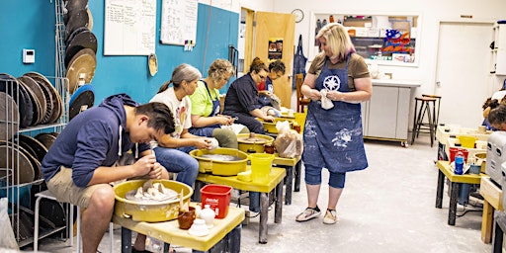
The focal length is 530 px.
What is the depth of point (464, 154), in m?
4.527
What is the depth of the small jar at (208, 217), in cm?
243.0
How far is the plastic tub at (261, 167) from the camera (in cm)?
356.8
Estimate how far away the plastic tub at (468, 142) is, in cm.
503.5
